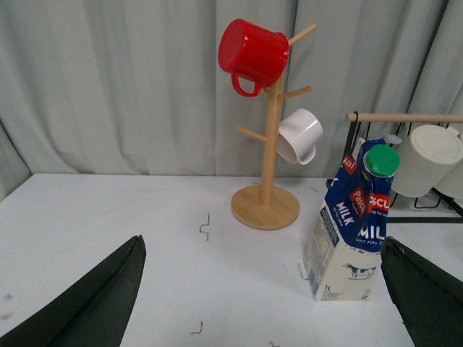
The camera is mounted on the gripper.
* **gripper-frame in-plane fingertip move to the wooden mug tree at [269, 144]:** right 5 cm, down 11 cm
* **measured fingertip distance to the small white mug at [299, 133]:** 38 cm
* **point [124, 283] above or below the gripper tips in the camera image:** below
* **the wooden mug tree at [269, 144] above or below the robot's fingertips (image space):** above
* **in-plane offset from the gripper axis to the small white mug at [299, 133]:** right 10 cm, down 10 cm
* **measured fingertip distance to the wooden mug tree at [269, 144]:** 36 cm
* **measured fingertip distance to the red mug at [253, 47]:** 30 cm
